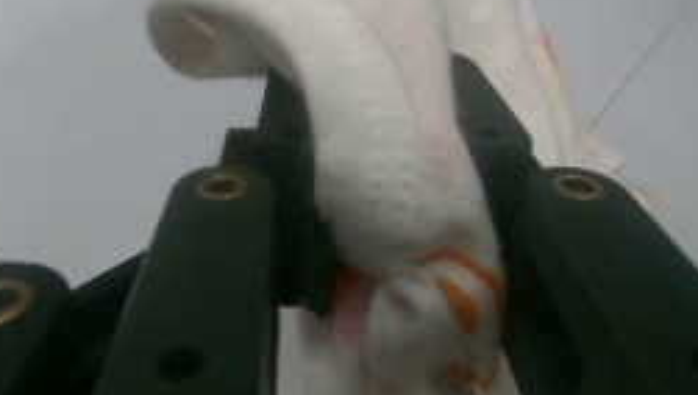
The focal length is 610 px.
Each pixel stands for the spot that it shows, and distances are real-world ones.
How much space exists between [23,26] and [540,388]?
0.184 m

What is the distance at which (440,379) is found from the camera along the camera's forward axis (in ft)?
0.283

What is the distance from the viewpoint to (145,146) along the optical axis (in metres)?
0.177

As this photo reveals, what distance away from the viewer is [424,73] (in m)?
0.092

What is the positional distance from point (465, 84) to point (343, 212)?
0.118 feet

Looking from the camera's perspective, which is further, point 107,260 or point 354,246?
point 107,260

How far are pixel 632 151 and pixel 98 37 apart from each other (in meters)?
0.176

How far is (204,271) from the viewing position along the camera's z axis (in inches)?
2.55

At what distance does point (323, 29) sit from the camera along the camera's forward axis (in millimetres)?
87

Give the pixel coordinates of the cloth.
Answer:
(362, 59)

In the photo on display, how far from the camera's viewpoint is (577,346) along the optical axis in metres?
0.068

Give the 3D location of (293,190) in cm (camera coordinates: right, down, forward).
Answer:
(-0.8, -0.1, 8.7)

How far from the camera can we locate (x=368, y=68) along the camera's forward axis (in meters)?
0.086

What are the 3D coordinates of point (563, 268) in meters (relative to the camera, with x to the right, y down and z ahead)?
(0.024, 0.008, 0.070)

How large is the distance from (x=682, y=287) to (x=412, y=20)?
55 millimetres

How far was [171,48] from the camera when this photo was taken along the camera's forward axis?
0.352ft

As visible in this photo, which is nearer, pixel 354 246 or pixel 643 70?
pixel 354 246

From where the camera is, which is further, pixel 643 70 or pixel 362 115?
pixel 643 70
